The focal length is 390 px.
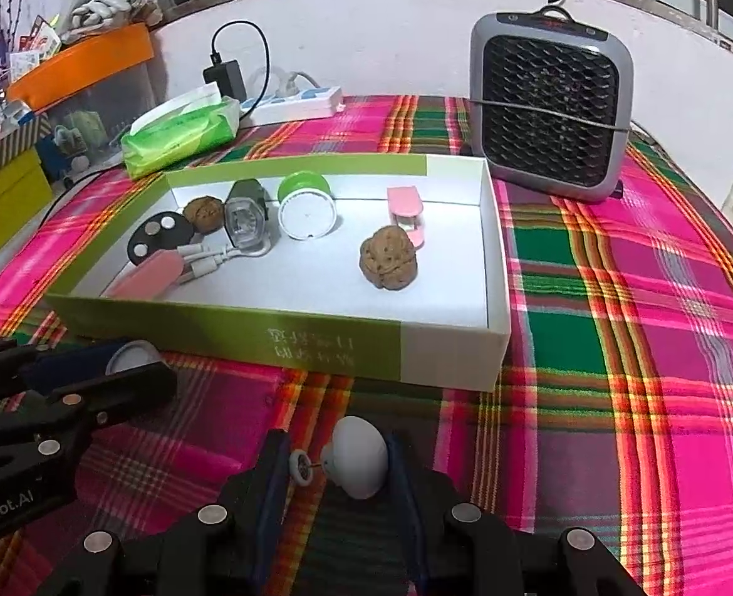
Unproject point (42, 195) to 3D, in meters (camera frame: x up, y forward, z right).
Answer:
(0.172, 0.407, -0.468)

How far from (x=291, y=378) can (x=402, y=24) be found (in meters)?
0.525

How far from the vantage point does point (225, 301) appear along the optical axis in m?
0.197

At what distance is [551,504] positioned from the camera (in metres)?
0.109

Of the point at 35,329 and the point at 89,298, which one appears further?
the point at 35,329

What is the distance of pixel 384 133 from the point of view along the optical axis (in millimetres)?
371

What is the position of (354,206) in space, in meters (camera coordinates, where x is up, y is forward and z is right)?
(0.061, 0.253, -0.007)

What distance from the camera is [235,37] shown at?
0.503 m

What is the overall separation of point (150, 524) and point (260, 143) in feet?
1.201

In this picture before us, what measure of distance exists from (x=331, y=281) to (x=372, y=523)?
12.3 centimetres

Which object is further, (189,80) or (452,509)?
(189,80)

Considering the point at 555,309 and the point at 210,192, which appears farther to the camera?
the point at 210,192

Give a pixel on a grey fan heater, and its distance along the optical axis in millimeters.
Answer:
[555,105], 210 millimeters

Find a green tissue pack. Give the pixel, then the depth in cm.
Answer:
(180, 135), 37.2 cm

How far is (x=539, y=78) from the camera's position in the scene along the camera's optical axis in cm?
20.5

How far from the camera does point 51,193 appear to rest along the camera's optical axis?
16.61 inches

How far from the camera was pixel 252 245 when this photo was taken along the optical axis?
0.210m

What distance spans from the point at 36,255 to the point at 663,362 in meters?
0.512

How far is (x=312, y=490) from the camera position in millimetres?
121
